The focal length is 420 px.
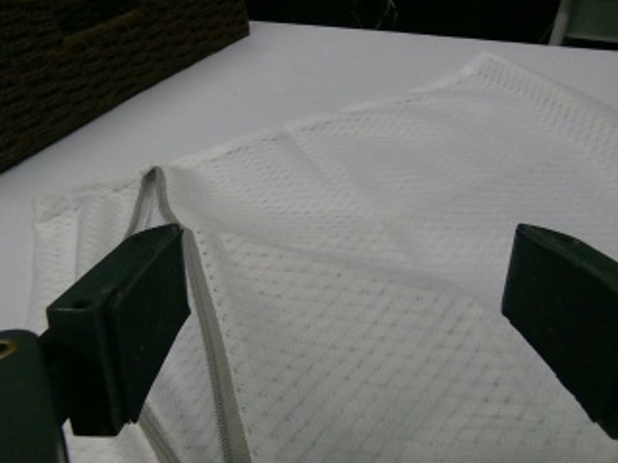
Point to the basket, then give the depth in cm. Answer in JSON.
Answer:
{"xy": [45, 78], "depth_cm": 33.9}

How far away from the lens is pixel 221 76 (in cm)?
42.7

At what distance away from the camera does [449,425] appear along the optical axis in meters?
0.152

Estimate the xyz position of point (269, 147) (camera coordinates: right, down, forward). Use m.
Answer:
(-0.029, -0.062, 0.311)

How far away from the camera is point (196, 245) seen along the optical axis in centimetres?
18.5

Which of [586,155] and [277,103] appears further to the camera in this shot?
[277,103]

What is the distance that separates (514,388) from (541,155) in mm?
166

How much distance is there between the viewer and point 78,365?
66mm

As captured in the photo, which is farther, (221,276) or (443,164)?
(443,164)

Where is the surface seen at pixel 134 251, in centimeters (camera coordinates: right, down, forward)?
(-3.5, 0.4, 8.4)

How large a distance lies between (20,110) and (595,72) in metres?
0.464

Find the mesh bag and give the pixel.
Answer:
(441, 232)

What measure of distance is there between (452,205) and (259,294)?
13.0cm

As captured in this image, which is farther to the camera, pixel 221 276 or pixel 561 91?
pixel 561 91

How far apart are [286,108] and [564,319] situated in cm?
31.2

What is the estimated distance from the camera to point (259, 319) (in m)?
0.163

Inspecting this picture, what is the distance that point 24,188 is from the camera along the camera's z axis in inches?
12.57

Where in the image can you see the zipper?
[215,384]

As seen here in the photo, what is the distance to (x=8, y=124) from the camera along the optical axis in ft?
1.075

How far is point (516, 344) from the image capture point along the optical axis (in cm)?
17.1
